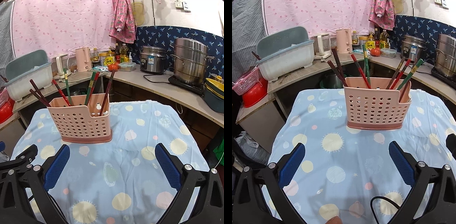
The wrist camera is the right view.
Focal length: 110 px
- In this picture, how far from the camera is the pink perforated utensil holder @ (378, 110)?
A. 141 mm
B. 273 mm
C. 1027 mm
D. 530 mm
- B
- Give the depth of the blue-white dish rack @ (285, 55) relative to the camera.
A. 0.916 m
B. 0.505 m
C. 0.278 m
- B
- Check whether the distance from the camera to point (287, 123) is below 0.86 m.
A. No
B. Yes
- B
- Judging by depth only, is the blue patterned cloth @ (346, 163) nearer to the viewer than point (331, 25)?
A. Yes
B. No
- A
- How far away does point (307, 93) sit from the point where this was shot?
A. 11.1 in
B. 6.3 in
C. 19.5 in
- C
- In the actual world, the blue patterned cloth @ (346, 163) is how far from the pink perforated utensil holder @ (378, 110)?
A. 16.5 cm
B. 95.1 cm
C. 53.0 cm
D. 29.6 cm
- A
